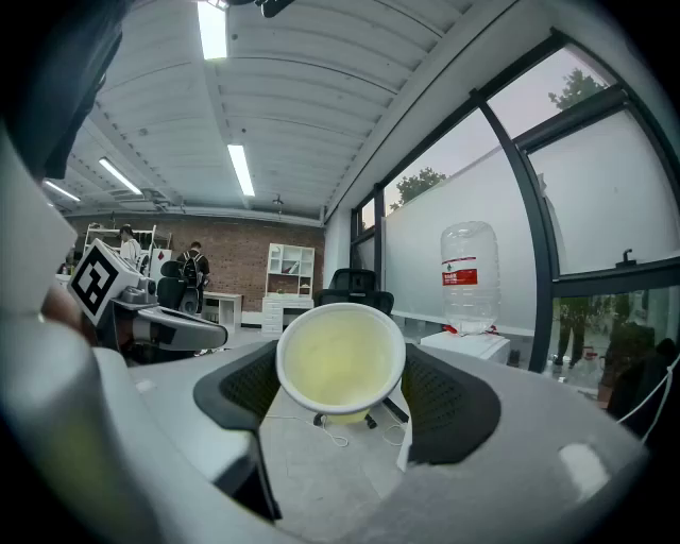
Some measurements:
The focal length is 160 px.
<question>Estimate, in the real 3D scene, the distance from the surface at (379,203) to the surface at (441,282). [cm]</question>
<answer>~144 cm.</answer>
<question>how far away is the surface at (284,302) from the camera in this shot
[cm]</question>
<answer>~302 cm.</answer>
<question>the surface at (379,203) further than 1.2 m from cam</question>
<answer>Yes.</answer>
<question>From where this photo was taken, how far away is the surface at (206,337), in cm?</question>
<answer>~14 cm.</answer>
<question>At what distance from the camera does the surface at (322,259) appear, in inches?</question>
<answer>~146 in.</answer>
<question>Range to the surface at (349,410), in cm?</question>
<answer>~6 cm.</answer>
